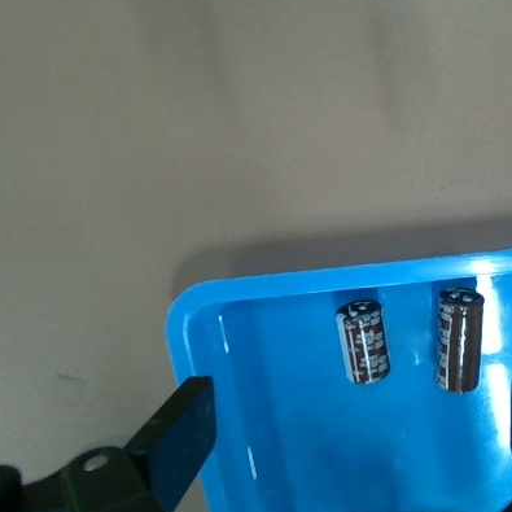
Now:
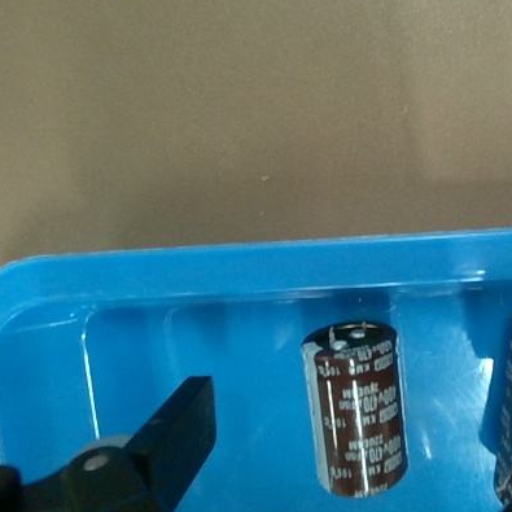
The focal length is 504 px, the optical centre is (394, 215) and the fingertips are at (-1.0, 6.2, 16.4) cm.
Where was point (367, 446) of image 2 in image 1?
[370, 360]
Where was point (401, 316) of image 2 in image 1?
[384, 297]
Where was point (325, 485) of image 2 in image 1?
[351, 379]
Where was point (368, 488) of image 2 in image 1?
[371, 379]
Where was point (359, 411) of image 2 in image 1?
[365, 344]
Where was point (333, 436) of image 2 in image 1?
[353, 356]
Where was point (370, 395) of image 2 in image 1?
[370, 336]
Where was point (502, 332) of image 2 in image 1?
[436, 302]
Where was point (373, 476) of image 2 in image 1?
[373, 373]
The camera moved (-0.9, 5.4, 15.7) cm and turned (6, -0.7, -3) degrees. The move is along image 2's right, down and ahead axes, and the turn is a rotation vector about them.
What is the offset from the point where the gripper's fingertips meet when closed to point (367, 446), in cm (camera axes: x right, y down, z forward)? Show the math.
Same point in image 1: (370, 360)
Lens distortion: small, but the shift is too small to rely on once the turn is undone
Depth ≈ 14.8 cm
Right of the camera = (x - centre x) * depth / focal length = (367 - 394) * 14.8 / 504 = -0.8 cm
Down from the camera = (y - centre y) * depth / focal length = (446 - 215) * 14.8 / 504 = 6.8 cm
Offset = (right, down, depth) - fingertips = (-0.8, 6.8, 14.8) - (-1.0, 6.2, 16.4) = (0.2, 0.6, -1.6) cm
If I closed now, would that point be between the fingertips? yes
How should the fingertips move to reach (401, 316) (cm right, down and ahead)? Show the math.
Same point in image 1: (384, 297)
Lens distortion: small, but the shift is too small to rely on once the turn is undone
Depth ≈ 17.4 cm
Right of the camera = (x - centre x) * depth / focal length = (401 - 394) * 17.4 / 504 = 0.2 cm
Down from the camera = (y - centre y) * depth / focal length = (316 - 215) * 17.4 / 504 = 3.5 cm
Offset = (right, down, depth) - fingertips = (0.2, 3.5, 17.4) - (-1.0, 6.2, 16.4) = (1.2, -2.7, 1.0) cm
If I closed now, would that point be between the fingertips? no
